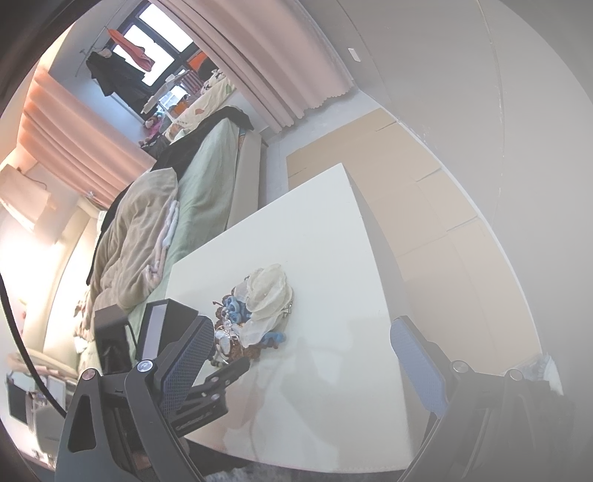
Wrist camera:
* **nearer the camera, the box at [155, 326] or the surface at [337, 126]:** the box at [155, 326]
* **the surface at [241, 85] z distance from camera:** 1.17m
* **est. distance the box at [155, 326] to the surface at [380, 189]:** 0.84m
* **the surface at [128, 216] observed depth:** 0.69m
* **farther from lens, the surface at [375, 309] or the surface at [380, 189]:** the surface at [380, 189]
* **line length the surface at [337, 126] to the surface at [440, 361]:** 1.44m
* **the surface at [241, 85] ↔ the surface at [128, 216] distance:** 1.12m
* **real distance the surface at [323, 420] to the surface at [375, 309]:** 0.11m
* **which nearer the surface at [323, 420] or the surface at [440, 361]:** the surface at [440, 361]
